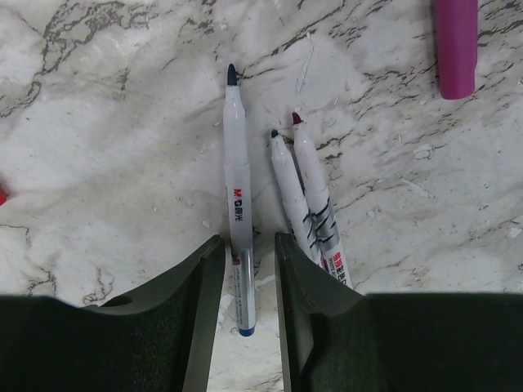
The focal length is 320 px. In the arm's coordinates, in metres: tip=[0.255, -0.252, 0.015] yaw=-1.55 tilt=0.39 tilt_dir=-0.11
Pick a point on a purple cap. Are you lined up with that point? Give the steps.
Purple cap: at (456, 15)
Where the gripper would land: (249, 240)
Gap right in the image ≈ 0.068 m
Gap up in the image ≈ 0.090 m
Image right, in the arm's axes = (cos(yaw), sin(yaw)) = (cos(-1.55), sin(-1.55)) = (0.021, -1.000)
Image up, in the arm's axes = (-sin(yaw), cos(yaw)) = (1.000, 0.021)
Move = gap right × image right + gap up × image up = 0.068 × (0.021, -1.000) + 0.090 × (1.000, 0.021) = (0.091, -0.066) m
Goal = tip + move = (0.255, -0.252) + (0.091, -0.066) = (0.346, -0.318) m
Length of the move = √(0.091² + (-0.066)²) = 0.112 m
Lined up (within 0.02 m)? 0.112 ≥ 0.02, so no
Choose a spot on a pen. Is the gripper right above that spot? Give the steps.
Pen: at (234, 136)
Where the gripper would land: (249, 240)
Gap right in the image ≈ -0.004 m
Gap up in the image ≈ 0.051 m
Image right, in the arm's axes = (cos(yaw), sin(yaw)) = (cos(-1.55), sin(-1.55)) = (0.021, -1.000)
Image up, in the arm's axes = (-sin(yaw), cos(yaw)) = (1.000, 0.021)
Move = gap right × image right + gap up × image up = -0.004 × (0.021, -1.000) + 0.051 × (1.000, 0.021) = (0.051, 0.005) m
Goal = tip + move = (0.255, -0.252) + (0.051, 0.005) = (0.306, -0.247) m
Length of the move = √(0.051² + 0.005²) = 0.051 m
Lined up (within 0.02 m)? 0.051 ≥ 0.02, so no
